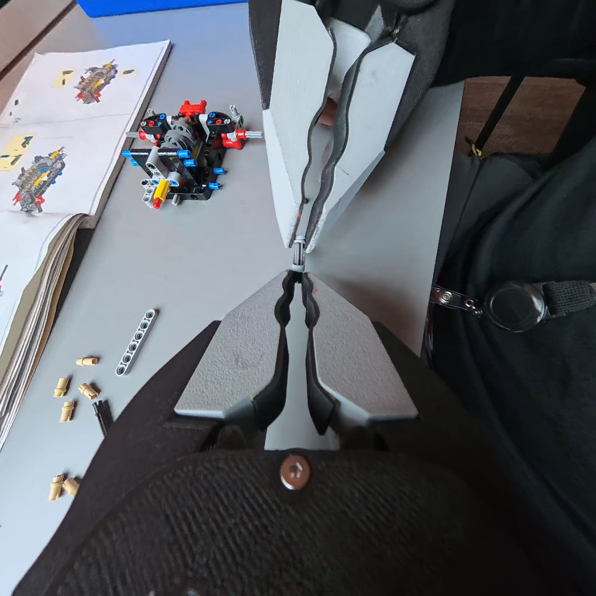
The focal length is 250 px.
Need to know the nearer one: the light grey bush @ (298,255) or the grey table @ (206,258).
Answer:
The light grey bush.
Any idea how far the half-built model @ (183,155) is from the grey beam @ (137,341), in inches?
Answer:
5.4 in.
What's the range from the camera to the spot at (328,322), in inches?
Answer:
3.7 in.
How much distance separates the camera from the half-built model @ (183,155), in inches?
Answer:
7.2 in.
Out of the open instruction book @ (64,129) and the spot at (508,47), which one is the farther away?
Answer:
The open instruction book @ (64,129).
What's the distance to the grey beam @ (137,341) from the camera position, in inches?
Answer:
6.8 in.
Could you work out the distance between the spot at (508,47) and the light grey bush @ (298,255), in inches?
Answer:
10.1 in.
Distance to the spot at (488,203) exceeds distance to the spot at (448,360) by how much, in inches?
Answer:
2.5 in.
